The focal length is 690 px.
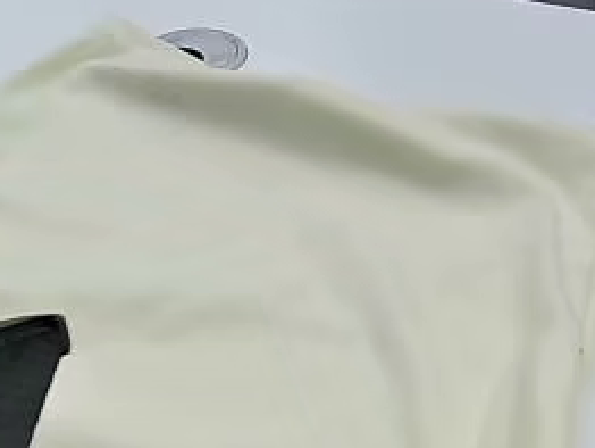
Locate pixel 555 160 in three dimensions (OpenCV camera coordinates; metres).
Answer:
(0.124, -0.031, 0.323)

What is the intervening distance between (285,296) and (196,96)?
141mm

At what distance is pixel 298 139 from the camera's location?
0.347 m

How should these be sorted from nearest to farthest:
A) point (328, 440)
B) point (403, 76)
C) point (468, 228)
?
point (328, 440)
point (468, 228)
point (403, 76)

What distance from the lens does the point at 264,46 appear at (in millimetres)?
418

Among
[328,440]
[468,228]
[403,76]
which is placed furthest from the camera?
[403,76]

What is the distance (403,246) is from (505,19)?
19.5 cm

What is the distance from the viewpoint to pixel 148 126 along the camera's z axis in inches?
14.54

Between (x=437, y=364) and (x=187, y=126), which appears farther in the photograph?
(x=187, y=126)

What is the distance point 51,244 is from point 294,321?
115 millimetres

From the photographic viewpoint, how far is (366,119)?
340 mm

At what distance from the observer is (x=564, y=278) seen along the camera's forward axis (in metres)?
0.272

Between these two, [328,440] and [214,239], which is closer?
[328,440]

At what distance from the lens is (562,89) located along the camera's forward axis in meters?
0.365

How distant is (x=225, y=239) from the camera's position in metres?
0.306

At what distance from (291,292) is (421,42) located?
19.7cm

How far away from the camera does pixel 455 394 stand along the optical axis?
23.7cm

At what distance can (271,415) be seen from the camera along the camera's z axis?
24.0 cm

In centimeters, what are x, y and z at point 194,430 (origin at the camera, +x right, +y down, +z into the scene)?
(-3.5, 7.1, 23.9)

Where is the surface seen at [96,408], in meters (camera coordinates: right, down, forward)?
(-0.069, 0.065, 0.250)

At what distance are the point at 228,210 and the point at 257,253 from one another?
0.104ft

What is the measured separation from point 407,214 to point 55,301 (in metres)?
0.149

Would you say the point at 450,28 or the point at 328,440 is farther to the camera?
the point at 450,28
